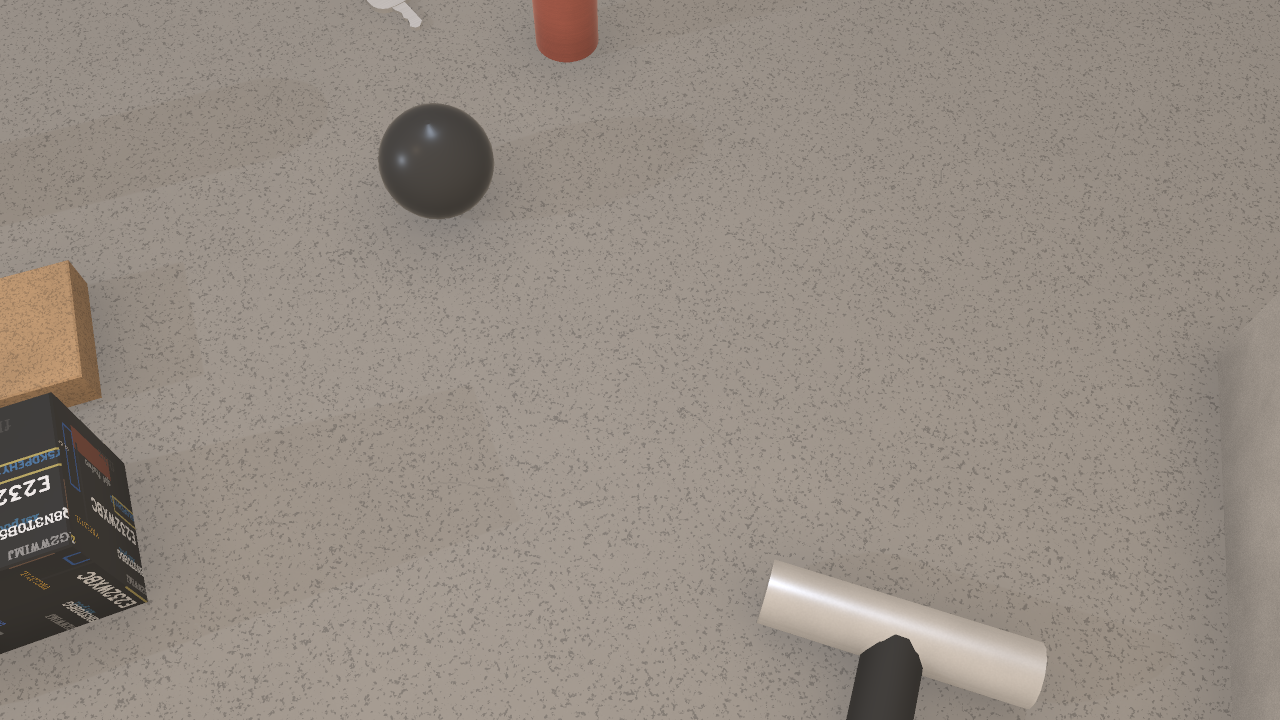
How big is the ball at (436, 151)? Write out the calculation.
True size ≈ 5.5 cm
Edge pixels: (436, 103), (436, 218)
Size in pixels = 218 − 103 = 115 px
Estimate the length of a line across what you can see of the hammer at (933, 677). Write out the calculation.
True size ≈ 11.0 cm
Edge pixels: (756, 622), (1030, 707)
Size in pixels = √((1030 − 756)² + (707 − 622)²) = 287 px
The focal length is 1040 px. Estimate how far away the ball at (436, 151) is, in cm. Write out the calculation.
Distance from the camera = focal length × true size ÷ size in pixels = 1040 × 5.5 ÷ 115 = 49.7 cm
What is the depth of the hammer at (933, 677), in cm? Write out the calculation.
Distance from the camera = focal length × true size ÷ size in pixels = 1040 × 11.0 ÷ 287 = 39.9 cm
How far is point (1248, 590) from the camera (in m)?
0.426
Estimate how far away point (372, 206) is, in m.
0.539
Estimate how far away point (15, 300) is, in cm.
48.2
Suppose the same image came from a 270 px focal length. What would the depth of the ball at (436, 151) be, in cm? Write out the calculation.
Distance from the camera = focal length × true size ÷ size in pixels = 270 × 5.5 ÷ 115 = 12.9 cm
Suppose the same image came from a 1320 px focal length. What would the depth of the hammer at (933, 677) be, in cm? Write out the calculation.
Distance from the camera = focal length × true size ÷ size in pixels = 1320 × 11.0 ÷ 287 = 50.6 cm
